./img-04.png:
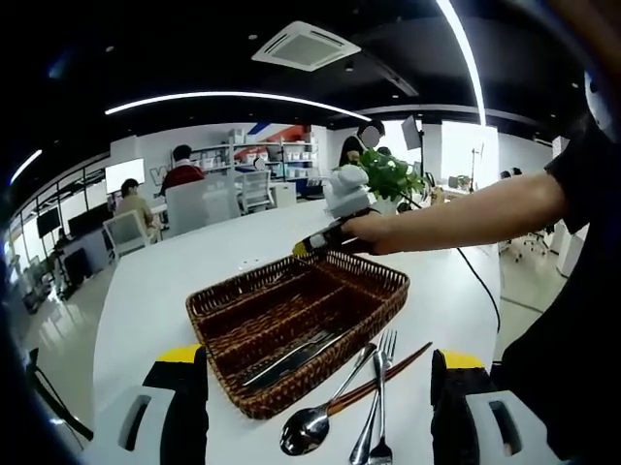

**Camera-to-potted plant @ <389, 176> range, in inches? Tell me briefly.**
About 28.0 inches from the camera.

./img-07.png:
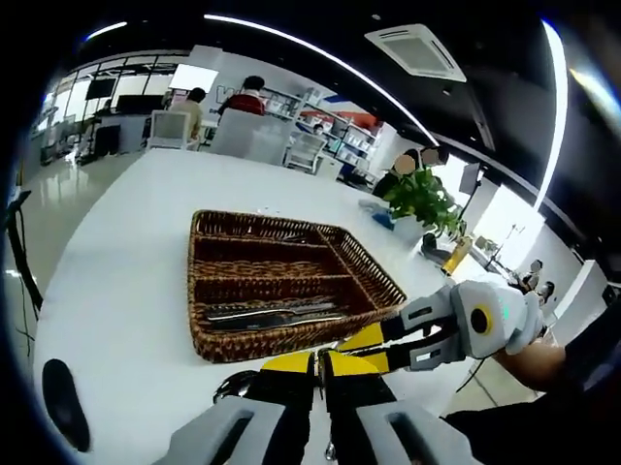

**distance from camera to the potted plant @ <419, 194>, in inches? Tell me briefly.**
Estimated at 27.4 inches.

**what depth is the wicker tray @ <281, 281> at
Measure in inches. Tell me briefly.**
11.0 inches or so.

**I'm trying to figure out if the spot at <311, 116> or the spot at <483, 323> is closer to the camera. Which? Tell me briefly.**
The closer one is the spot at <483, 323>.

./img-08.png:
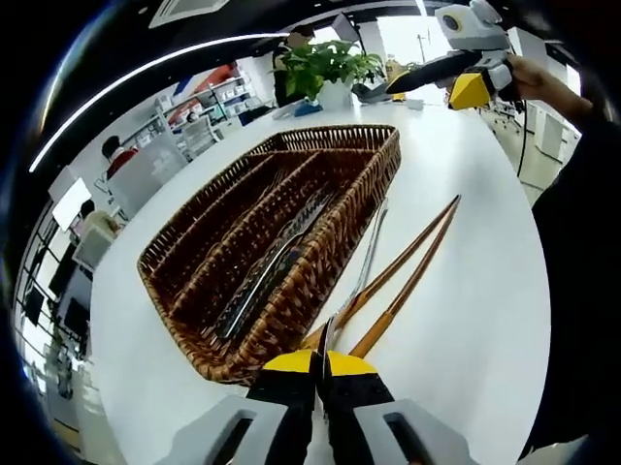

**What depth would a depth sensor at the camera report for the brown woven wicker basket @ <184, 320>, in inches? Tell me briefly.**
Estimated at 5.6 inches.

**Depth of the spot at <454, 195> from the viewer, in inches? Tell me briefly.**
It's roughly 7.7 inches from the lens.

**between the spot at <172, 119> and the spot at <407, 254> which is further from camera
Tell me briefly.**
It would be the spot at <172, 119>.

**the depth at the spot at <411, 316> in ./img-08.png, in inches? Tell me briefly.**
Approximately 5.1 inches.

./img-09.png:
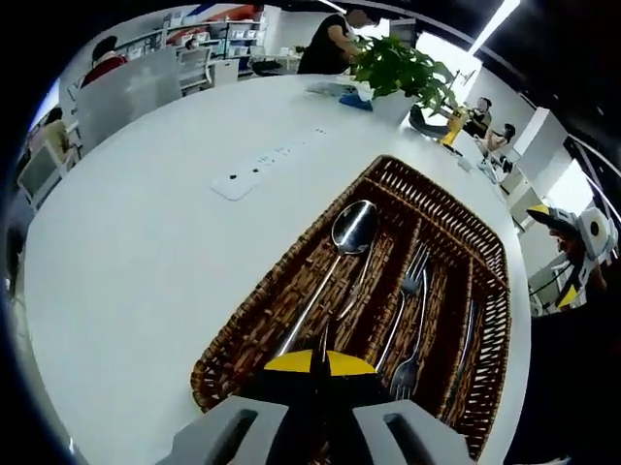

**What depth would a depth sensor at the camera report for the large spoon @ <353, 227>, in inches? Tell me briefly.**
The large spoon @ <353, 227> sits about 8.6 inches away.

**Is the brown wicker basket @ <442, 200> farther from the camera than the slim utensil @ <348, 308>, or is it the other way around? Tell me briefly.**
The brown wicker basket is the more distant one.

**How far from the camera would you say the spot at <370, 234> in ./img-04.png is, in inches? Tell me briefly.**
Approximately 11.8 inches.

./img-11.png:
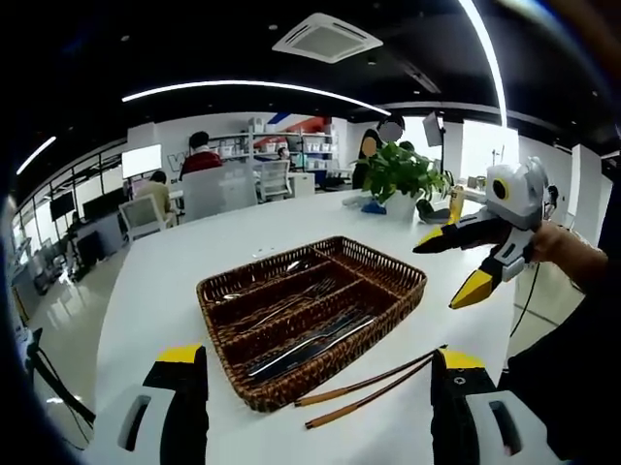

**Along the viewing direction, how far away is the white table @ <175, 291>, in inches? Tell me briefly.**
The depth is 14.8 inches.

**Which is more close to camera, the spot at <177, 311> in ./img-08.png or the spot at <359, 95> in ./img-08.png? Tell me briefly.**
The spot at <177, 311> in ./img-08.png is closer.

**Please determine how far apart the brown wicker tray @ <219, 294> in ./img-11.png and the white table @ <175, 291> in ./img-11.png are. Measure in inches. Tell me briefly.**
Estimated: 5.5 inches.

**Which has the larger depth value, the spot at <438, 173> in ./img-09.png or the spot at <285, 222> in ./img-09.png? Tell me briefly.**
The spot at <438, 173> in ./img-09.png.

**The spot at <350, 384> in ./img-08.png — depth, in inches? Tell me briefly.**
2.7 inches or so.

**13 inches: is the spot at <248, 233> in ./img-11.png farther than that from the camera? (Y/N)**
Y

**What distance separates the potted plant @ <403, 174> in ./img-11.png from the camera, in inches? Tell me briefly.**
Somewhere near 27.8 inches.

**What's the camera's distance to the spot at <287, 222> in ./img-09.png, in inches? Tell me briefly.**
Around 9.1 inches.

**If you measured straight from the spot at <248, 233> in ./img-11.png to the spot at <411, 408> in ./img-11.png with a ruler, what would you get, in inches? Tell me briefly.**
~26.4 inches

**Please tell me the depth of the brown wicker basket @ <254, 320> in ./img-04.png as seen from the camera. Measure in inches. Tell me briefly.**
Its depth is about 12.9 inches.

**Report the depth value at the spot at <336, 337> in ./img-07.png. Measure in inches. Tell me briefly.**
About 10.7 inches.

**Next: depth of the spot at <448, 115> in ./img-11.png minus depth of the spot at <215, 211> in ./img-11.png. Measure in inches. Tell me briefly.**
Something like 82.8 inches.

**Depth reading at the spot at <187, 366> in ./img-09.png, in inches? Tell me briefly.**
It's roughly 5.1 inches from the lens.

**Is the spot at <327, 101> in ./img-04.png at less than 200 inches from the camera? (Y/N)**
Y

